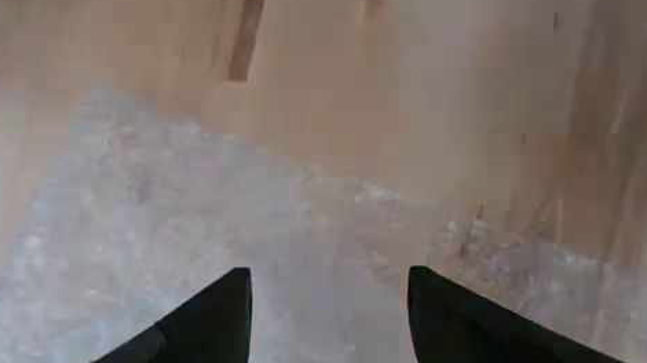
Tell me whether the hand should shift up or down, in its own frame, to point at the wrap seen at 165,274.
down
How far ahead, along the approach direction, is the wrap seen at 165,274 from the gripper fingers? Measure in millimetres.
84
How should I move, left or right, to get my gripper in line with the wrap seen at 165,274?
left
